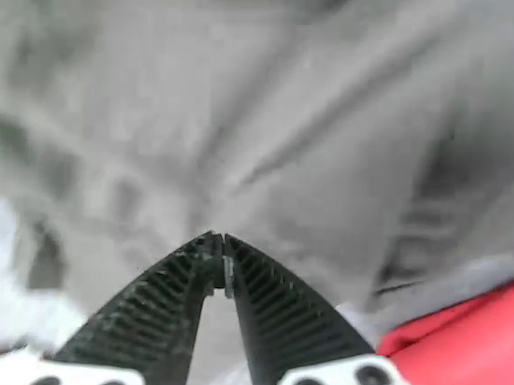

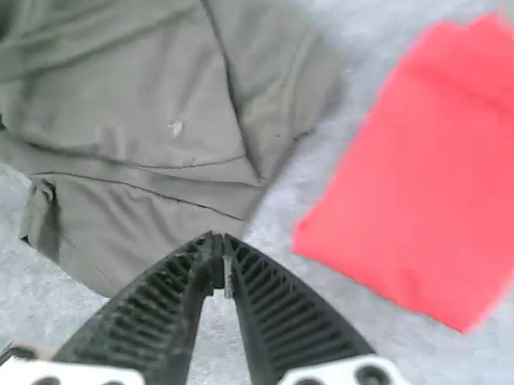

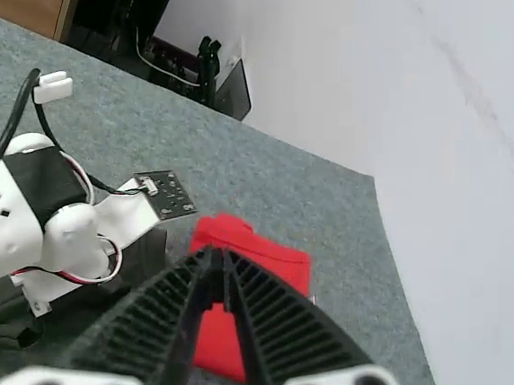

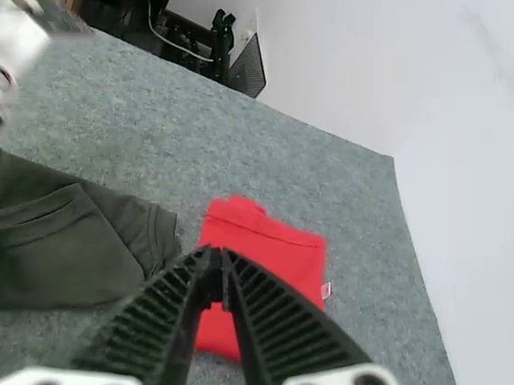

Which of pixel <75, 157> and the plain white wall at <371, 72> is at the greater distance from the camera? plain white wall at <371, 72>
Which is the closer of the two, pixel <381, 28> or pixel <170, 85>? pixel <170, 85>
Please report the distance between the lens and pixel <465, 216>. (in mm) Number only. 596
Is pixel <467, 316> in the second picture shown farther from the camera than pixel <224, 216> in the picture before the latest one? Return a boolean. false
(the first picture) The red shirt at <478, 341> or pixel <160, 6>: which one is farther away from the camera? red shirt at <478, 341>
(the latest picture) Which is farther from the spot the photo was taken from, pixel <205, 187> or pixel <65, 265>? pixel <205, 187>
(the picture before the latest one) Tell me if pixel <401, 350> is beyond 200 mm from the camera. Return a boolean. true
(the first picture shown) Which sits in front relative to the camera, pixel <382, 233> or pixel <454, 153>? pixel <454, 153>
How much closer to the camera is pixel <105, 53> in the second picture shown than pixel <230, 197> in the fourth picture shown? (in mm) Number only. 240
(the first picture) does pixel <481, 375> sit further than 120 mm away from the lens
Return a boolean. true
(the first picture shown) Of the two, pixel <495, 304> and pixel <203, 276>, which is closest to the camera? pixel <203, 276>
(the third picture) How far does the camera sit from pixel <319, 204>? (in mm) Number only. 656
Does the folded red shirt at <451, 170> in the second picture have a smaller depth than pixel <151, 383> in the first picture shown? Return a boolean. false
